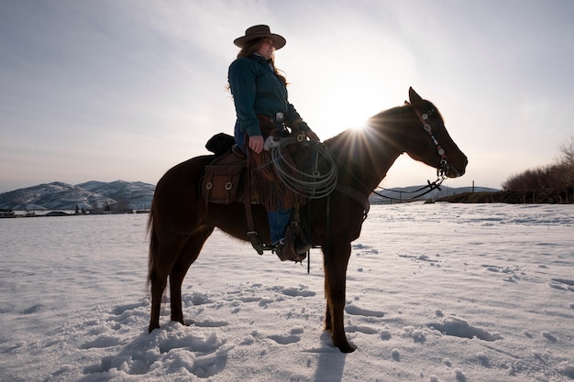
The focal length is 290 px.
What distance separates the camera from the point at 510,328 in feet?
9.95

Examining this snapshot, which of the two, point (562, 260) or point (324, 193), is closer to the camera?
point (324, 193)

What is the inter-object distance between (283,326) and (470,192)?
38592 mm

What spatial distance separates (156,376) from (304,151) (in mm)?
2366

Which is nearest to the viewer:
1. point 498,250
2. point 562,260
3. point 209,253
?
point 562,260

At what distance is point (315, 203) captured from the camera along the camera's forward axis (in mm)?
2914

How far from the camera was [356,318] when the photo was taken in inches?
136

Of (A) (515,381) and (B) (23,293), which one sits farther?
(B) (23,293)

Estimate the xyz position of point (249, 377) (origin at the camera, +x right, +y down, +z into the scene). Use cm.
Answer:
(-30, 151, 235)

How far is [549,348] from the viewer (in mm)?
2611

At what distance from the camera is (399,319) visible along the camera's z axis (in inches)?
131

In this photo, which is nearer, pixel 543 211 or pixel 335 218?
pixel 335 218

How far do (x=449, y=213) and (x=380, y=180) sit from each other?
63.1 feet

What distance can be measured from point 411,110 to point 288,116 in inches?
51.9

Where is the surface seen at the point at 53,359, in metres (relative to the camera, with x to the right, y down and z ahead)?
(-2.16, 1.56, 2.69)

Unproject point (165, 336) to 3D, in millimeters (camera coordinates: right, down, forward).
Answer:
(-1288, 1546, 3084)

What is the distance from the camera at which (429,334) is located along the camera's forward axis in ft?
9.62

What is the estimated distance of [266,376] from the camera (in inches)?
92.6

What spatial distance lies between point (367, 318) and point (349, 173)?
175cm

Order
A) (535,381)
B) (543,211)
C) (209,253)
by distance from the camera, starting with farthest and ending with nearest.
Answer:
1. (543,211)
2. (209,253)
3. (535,381)

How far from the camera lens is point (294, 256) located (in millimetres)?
2861

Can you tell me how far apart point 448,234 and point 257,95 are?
9.75 m

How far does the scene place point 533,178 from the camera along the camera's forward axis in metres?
41.0
